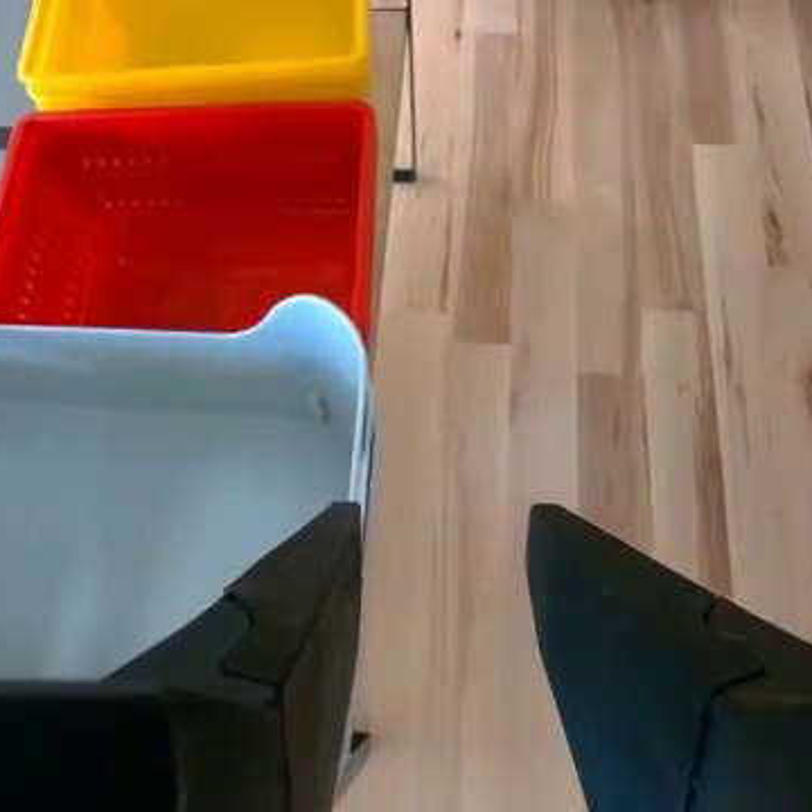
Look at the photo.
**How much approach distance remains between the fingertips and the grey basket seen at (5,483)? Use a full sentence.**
Measured along the approach axis, the fingertips are short of the grey basket seen at (5,483) by 0.179 metres.

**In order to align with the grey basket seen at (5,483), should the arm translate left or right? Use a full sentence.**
In this image, the grey basket seen at (5,483) sits on the gripper's left.

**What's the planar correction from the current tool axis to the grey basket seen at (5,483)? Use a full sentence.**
Aligning the claw with the grey basket seen at (5,483) in the gripper's frame takes 0.173 metres left and 0.077 metres down.

